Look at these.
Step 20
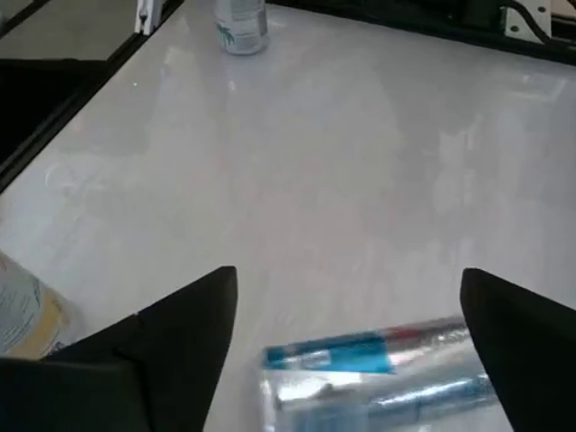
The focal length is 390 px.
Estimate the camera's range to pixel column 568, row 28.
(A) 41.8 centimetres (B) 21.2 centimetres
A
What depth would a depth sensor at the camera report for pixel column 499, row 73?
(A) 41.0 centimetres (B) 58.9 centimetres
A
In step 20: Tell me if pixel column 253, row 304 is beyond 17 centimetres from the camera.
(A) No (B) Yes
B
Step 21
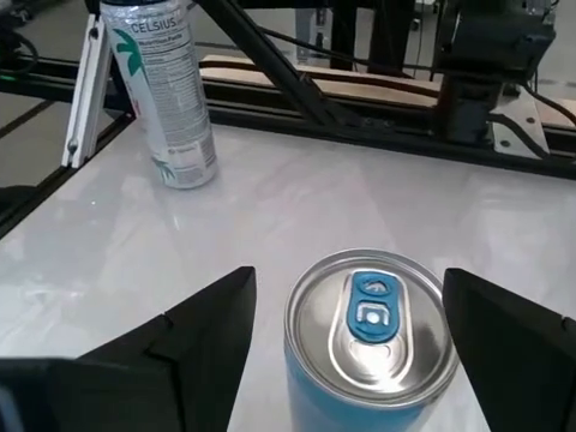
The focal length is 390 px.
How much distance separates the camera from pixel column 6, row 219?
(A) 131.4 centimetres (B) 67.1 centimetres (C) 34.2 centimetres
C
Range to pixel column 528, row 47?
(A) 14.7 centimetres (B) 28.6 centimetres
B
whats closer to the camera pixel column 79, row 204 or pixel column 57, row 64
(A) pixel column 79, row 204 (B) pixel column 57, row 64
A
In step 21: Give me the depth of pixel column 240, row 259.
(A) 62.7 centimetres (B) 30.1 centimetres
B
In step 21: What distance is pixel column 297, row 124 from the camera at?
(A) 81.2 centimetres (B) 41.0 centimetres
B
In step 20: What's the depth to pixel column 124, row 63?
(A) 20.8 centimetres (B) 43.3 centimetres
B
